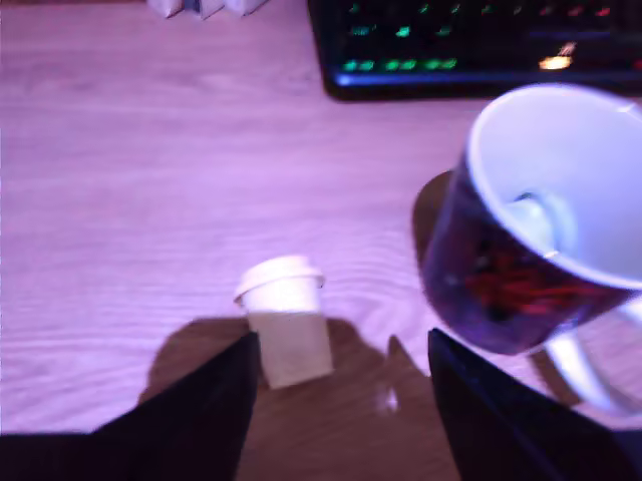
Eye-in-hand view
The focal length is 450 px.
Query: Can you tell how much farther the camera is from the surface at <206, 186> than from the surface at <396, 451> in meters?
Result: About 0.056 m.
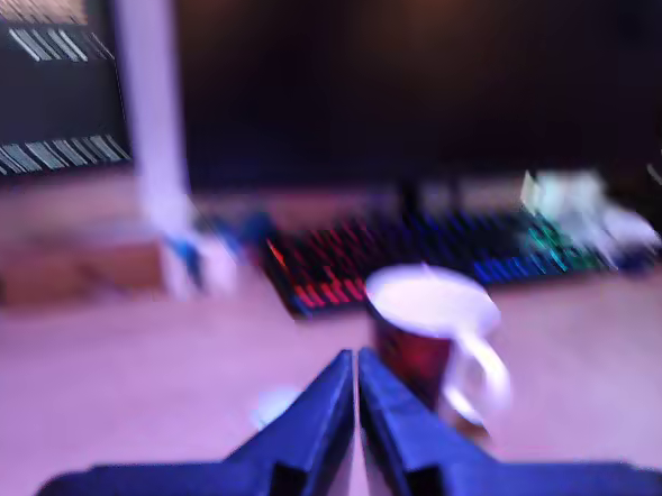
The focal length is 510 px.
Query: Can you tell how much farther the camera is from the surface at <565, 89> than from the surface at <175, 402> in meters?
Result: About 0.144 m.
